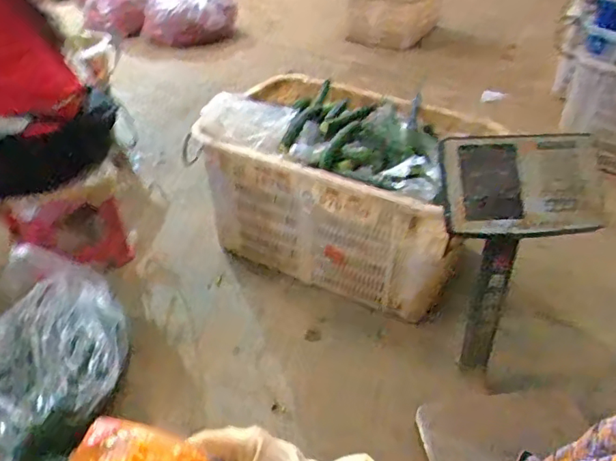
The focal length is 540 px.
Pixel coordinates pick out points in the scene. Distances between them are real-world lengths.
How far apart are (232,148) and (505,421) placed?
751 mm

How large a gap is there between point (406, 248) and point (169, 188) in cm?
84.1

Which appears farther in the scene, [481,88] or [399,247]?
[481,88]

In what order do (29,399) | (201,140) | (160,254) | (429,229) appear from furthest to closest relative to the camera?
(160,254), (201,140), (429,229), (29,399)

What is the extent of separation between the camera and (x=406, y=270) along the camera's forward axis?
1.141m

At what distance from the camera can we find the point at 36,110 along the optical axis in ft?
3.734

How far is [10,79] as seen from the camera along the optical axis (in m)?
1.071

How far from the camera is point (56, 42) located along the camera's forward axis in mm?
1206

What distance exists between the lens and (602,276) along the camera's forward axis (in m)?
1.389

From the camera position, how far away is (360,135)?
1246mm

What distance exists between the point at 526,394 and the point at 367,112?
759 mm

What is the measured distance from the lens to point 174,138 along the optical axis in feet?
6.262

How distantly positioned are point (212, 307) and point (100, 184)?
393mm

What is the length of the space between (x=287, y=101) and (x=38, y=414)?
3.339ft

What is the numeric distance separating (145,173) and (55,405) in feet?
2.799

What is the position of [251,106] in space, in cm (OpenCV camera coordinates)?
(-12.5, -27.6, 119.8)

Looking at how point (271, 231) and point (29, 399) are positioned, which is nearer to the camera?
point (29, 399)

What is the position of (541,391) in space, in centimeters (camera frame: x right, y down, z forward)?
(43.5, 30.1, 100.7)

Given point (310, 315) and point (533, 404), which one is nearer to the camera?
point (533, 404)

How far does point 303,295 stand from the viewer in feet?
4.224

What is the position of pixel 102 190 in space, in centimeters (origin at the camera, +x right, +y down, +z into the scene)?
(-48.4, -9.4, 127.4)

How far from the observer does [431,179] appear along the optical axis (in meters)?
1.157

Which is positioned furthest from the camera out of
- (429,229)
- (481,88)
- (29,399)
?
(481,88)
